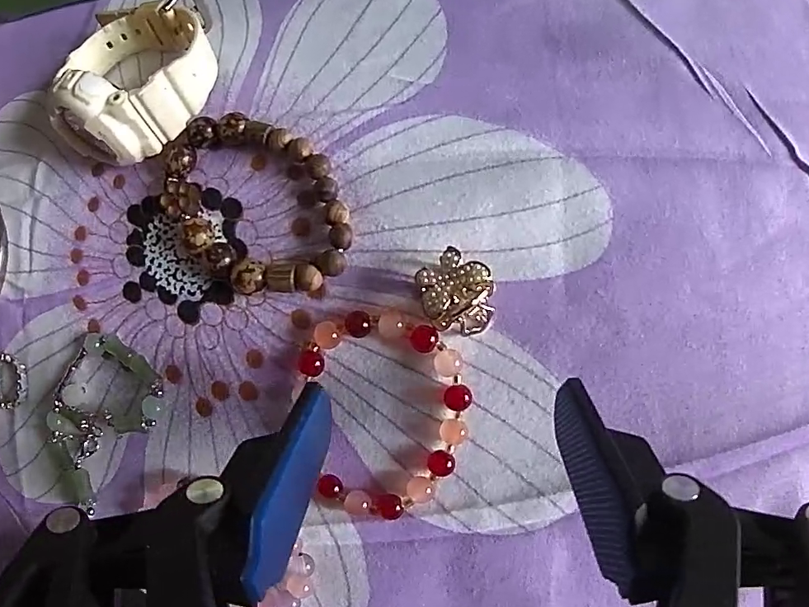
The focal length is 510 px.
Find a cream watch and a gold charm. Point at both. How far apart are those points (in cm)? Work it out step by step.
Cream watch: at (138, 89), depth: about 12.6 cm
Gold charm: at (455, 292), depth: about 13.8 cm
Gap across the image: about 11.2 cm
Depth gap = 13.8 - 12.6 = 1.2 cm
Straight-line distance = sqrt(gap across the image^2 + depth gap^2) = sqrt(11.2^2 + 1.2^2) = 11.3 cm
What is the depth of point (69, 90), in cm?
11.9
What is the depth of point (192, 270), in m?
0.150
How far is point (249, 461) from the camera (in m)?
0.085
